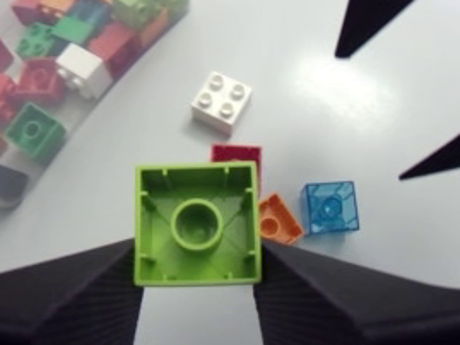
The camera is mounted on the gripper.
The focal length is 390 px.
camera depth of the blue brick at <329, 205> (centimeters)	22.7
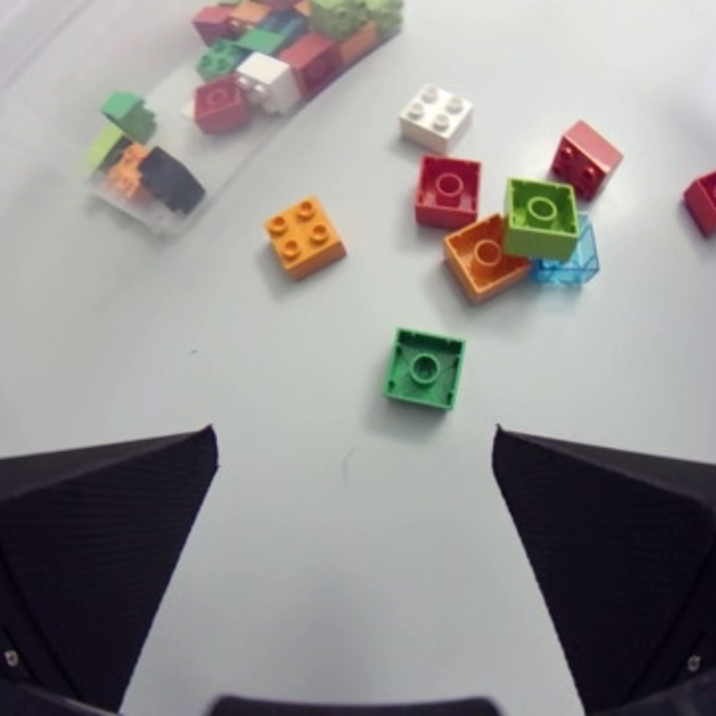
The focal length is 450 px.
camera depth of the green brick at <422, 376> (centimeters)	20.6
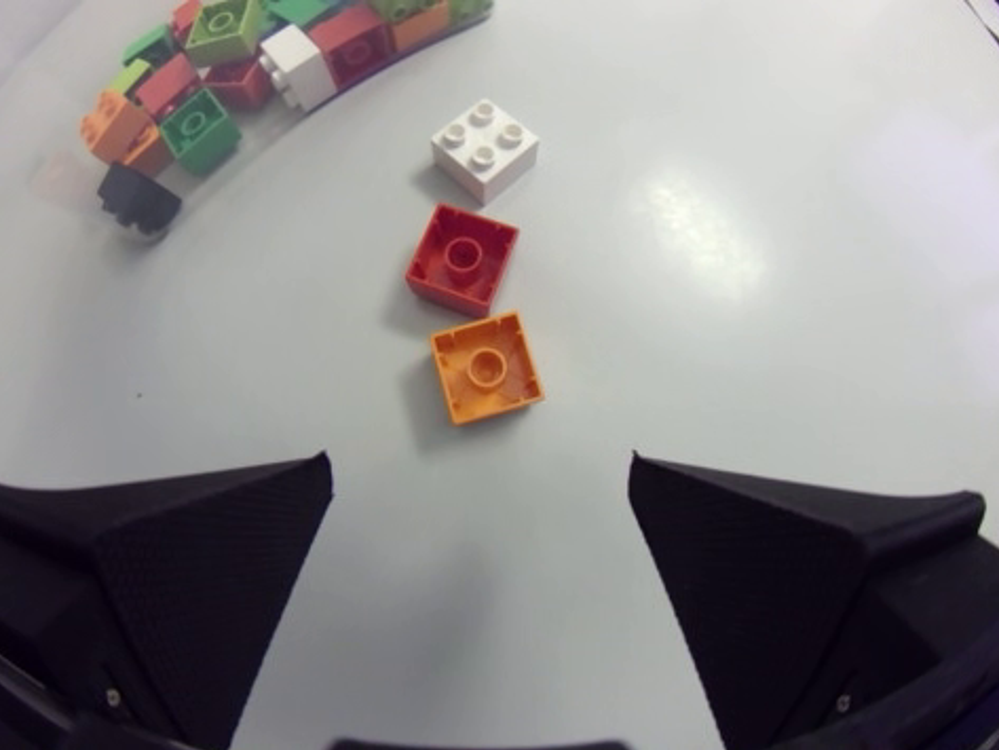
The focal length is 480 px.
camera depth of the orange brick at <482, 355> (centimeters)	16.2
